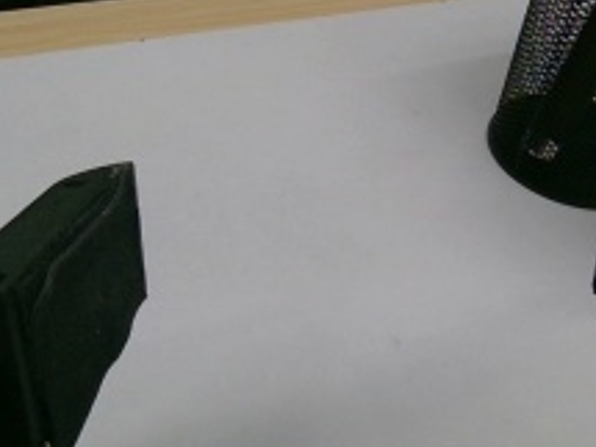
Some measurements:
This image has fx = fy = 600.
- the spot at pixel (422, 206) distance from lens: 0.260 m
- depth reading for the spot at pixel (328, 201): 0.260 m
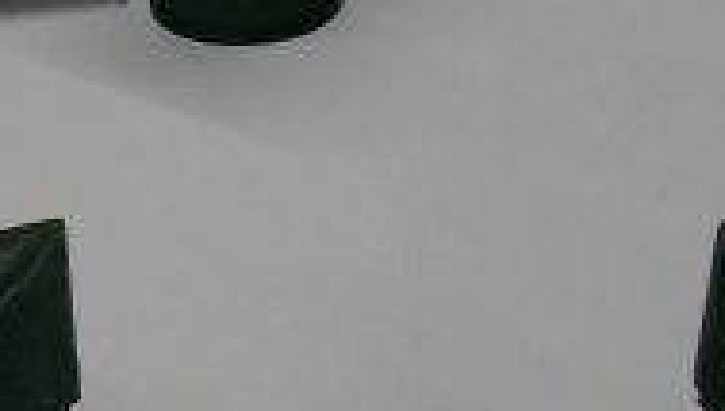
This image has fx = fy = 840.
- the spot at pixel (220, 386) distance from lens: 0.203 m
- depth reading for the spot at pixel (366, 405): 0.200 m
